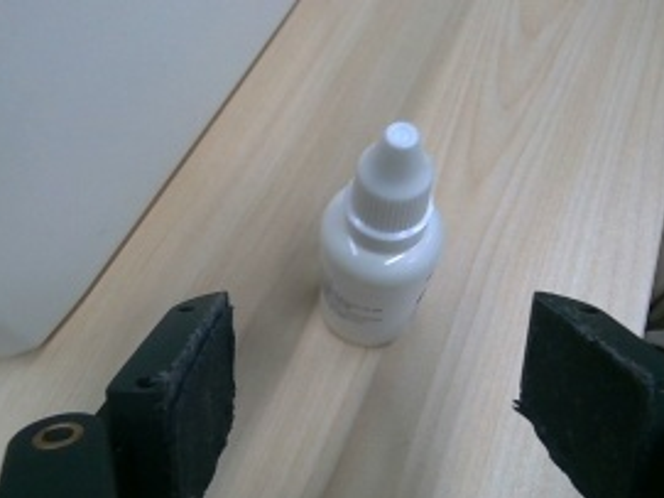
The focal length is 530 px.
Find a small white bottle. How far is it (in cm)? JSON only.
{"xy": [381, 219], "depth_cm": 11.6}
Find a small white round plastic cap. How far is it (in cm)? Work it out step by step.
Pixel: (393, 182)
Endpoints: (355, 175), (431, 183)
Size in pixels = sqrt((431 - 355)^2 + (183 - 175)^2) = 76 px
Real size: about 1.6 cm
Depth = focal length * real size / size in pixels = 530 * 1.6 / 76 = 11.2 cm
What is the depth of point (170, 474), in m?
0.070
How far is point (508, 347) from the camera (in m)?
0.176
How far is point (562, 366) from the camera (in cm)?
9.0
